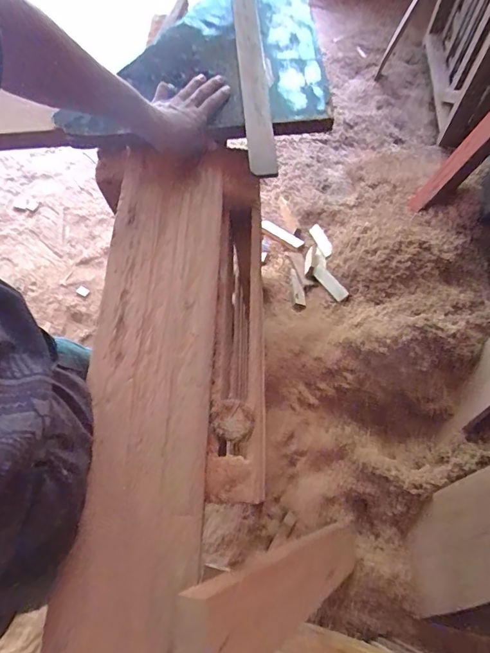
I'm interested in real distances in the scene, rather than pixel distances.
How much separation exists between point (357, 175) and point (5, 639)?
1549 millimetres

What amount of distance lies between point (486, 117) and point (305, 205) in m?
0.55

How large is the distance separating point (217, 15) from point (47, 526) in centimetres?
82.9

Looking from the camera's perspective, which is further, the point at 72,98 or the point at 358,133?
the point at 358,133

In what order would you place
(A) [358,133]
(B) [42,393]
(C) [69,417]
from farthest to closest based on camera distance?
1. (A) [358,133]
2. (C) [69,417]
3. (B) [42,393]

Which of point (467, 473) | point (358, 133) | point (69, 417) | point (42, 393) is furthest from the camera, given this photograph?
point (358, 133)

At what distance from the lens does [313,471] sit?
3.370 ft

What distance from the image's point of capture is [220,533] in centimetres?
106.4

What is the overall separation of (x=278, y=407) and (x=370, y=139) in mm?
930

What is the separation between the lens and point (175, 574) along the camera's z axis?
1.468ft

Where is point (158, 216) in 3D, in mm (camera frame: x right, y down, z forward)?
(-125, -160, 613)

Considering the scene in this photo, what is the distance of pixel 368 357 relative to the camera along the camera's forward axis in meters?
1.01

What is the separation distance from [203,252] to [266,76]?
0.968 ft

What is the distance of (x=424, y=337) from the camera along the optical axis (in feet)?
3.10

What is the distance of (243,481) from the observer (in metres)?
0.50

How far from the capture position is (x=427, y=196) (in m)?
1.06

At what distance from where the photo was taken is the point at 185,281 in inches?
22.95

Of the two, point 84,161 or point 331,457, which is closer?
point 331,457

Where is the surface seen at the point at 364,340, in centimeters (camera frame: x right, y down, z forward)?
(28.2, 3.3, 99.9)

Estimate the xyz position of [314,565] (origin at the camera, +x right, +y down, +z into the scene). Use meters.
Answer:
(0.118, 0.409, 0.724)

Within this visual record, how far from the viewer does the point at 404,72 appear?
1279 mm

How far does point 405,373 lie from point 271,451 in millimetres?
381

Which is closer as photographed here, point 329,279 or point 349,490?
point 349,490
